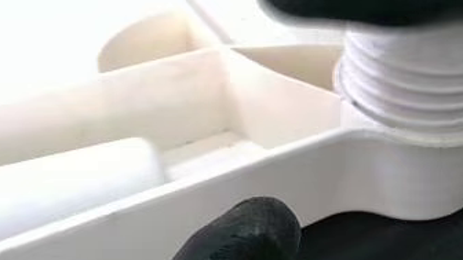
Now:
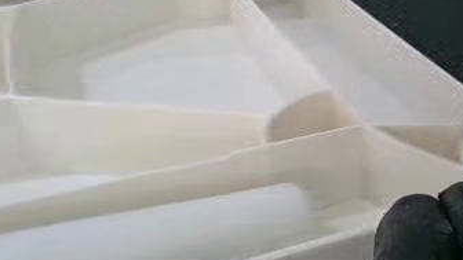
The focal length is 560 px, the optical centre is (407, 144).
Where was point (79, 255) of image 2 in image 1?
out of view
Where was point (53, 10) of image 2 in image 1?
out of view
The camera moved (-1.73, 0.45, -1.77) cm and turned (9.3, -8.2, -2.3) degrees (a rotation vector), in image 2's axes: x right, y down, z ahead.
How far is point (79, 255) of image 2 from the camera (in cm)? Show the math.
Same point in image 1: out of view, so can't triangulate
Depth ~ 15.5 cm
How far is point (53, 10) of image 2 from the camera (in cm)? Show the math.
Same point in image 1: out of view, so can't triangulate
Depth ~ 30.4 cm
